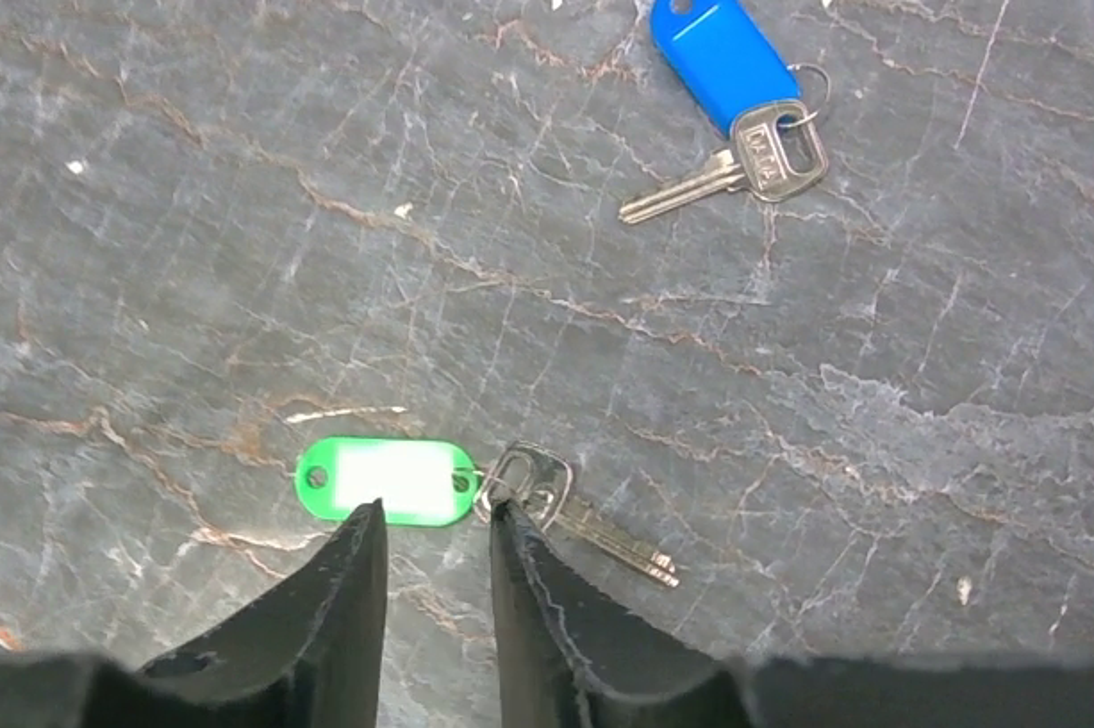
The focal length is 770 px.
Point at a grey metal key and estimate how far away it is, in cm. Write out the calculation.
Location: (752, 168)
Endpoints: (619, 218), (816, 134)
Apparent span = √((816 − 619)² + (218 − 134)²) = 214 px
Real span ≈ 5.3 cm
Depth = focal length × real span ÷ apparent span = 770 × 5.3 ÷ 214 = 19.1 cm
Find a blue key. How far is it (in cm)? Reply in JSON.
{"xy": [709, 40], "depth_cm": 19.8}
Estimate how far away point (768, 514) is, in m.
0.186
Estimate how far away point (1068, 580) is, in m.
0.173
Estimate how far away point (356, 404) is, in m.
0.208
